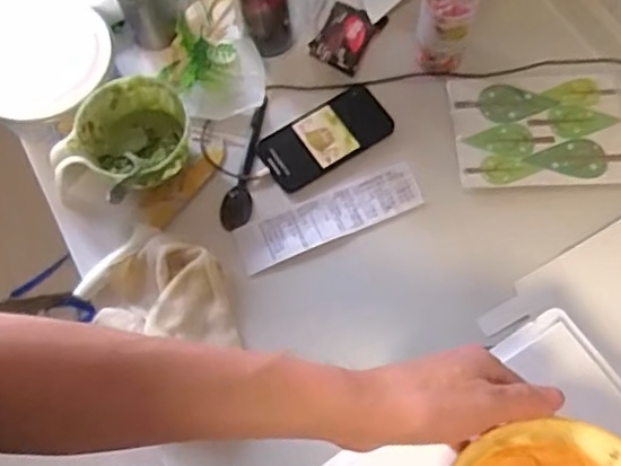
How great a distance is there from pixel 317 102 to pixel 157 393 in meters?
0.49

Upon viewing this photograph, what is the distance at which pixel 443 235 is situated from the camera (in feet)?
2.38

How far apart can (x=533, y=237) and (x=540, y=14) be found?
0.28 m

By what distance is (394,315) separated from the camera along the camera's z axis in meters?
0.70

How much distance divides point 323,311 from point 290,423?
0.32 meters

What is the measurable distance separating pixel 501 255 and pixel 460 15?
25.4 cm

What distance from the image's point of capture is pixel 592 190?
735mm

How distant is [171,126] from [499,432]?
48.0 cm

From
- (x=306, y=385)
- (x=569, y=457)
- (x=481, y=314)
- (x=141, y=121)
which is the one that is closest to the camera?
(x=306, y=385)

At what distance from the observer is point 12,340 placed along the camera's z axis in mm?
350

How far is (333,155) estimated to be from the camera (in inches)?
30.03

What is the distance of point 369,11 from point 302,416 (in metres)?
0.59

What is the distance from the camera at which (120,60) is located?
2.720 feet

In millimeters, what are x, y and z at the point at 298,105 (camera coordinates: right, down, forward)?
(-14, -147, 789)

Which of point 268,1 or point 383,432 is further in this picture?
point 268,1

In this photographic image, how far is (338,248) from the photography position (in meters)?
0.73

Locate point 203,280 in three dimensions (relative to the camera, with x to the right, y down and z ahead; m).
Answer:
(-0.109, 0.048, 0.697)

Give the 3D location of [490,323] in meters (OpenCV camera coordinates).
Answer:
(0.179, 0.090, 0.682)

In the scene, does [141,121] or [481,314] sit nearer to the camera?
[481,314]

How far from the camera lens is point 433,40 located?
74.8 cm

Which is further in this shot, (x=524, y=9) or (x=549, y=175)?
(x=524, y=9)

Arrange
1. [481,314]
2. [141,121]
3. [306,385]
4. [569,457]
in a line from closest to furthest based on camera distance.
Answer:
1. [306,385]
2. [569,457]
3. [481,314]
4. [141,121]

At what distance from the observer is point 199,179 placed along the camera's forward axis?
2.477 ft
